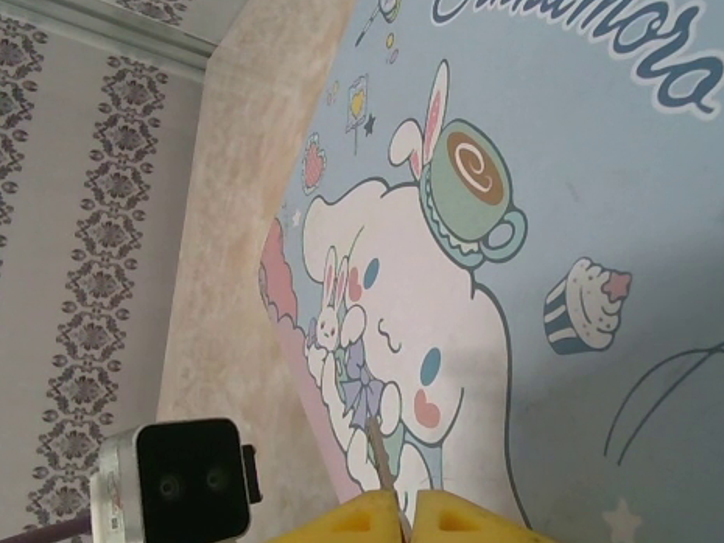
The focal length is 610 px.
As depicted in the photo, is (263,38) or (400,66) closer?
(400,66)

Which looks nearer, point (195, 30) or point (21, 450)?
point (21, 450)

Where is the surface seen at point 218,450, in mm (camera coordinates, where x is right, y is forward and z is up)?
(-50, 218, -63)

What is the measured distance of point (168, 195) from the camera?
2.538 feet

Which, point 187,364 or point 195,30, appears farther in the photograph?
point 195,30

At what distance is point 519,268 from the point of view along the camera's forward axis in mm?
102

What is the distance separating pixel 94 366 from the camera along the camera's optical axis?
705 mm

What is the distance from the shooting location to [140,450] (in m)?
0.198

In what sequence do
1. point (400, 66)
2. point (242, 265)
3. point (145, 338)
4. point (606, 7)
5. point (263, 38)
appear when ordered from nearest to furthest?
1. point (606, 7)
2. point (400, 66)
3. point (242, 265)
4. point (263, 38)
5. point (145, 338)

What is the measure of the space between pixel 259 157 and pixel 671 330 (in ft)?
1.500

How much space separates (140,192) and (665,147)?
74.7 centimetres

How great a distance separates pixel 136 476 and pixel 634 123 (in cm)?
17.6

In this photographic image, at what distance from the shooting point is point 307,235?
18.6cm

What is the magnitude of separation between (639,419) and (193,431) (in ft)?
0.557

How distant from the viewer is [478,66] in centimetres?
12.3

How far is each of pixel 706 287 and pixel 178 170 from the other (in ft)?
2.528

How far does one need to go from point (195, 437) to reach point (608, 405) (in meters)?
0.165

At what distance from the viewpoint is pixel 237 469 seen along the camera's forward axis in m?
0.219

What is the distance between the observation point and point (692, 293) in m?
0.074

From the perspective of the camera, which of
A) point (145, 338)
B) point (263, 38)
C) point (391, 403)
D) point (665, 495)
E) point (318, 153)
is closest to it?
point (665, 495)

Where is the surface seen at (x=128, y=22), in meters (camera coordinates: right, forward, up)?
(-0.275, 0.751, 0.294)

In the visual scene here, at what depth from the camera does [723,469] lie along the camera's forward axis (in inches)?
2.63

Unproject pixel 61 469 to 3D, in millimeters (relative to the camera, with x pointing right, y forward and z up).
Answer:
(-324, 674, -214)
